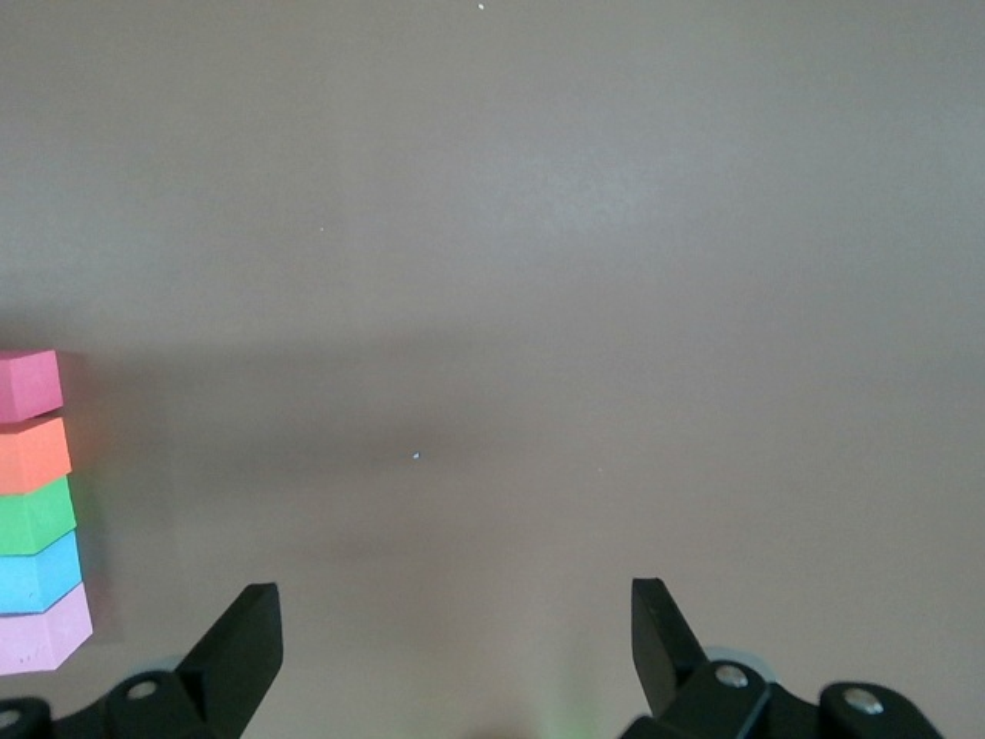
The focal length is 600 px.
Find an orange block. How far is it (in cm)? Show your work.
Location: (36, 461)
Edges: (35, 419), (35, 488)
Size in pixels = 488 - 419 = 69 px
Actual size ≈ 6.8 cm
Distance from the camera = focal length × actual size / size in pixels = 600 × 6.8 / 69 = 59.1 cm
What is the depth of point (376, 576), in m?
0.657
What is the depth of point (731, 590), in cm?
66.8
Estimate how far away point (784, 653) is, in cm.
68.6
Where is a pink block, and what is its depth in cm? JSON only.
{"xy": [39, 642], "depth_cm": 59.9}
